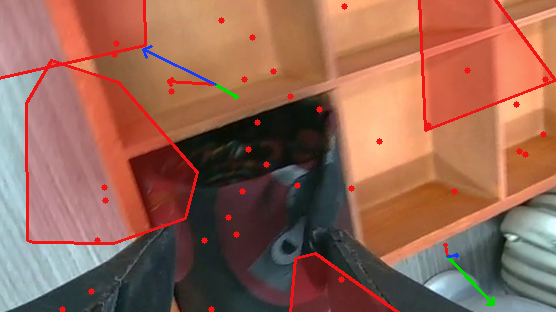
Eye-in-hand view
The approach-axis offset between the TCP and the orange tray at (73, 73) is four centimetres.
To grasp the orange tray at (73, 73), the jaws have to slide left.
